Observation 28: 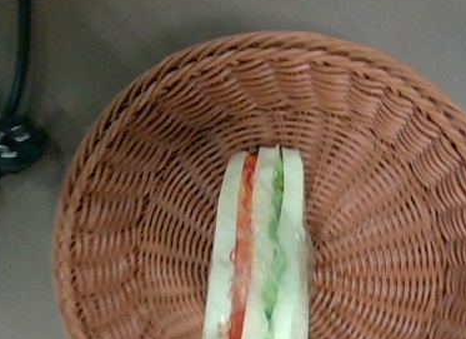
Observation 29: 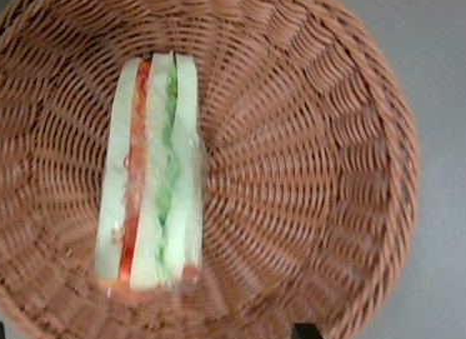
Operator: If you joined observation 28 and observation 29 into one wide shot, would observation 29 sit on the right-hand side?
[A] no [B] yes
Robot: B
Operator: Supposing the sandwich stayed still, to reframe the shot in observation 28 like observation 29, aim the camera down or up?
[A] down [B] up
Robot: A
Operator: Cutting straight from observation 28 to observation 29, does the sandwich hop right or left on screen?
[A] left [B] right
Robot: A
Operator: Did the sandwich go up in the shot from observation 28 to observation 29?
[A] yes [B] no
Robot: A
